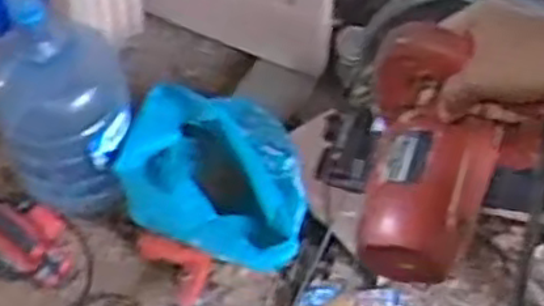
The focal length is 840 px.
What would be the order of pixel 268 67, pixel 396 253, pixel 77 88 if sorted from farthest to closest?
pixel 268 67 → pixel 77 88 → pixel 396 253

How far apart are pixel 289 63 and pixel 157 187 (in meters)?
0.515

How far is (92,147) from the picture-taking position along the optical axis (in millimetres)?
1741

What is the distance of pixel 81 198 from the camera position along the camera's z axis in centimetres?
179.3

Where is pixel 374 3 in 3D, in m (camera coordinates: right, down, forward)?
(0.263, -0.386, 2.138)

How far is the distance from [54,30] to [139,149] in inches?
12.37

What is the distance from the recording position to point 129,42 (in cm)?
205.4

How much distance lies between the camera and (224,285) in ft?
5.774

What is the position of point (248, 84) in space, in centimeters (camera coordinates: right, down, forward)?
(-5.9, -17.5, 212.9)

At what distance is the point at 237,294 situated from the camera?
176.0 centimetres

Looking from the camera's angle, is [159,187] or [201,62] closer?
[159,187]

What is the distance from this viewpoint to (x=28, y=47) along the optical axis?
1.639 meters

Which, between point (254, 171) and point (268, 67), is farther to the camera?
point (268, 67)

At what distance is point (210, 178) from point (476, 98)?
1.317 metres

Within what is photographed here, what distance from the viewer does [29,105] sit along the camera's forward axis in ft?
5.419

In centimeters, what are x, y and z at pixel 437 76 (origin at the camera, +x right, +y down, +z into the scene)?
(12.0, -5.6, 60.1)

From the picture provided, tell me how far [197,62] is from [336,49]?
36.7 centimetres

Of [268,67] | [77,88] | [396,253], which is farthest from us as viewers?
[268,67]

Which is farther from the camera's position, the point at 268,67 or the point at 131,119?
the point at 268,67

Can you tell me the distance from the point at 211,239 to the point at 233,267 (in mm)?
80

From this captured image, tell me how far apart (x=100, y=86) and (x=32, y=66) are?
0.149 metres

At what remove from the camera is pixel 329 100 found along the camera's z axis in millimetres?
1889

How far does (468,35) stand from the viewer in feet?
1.903
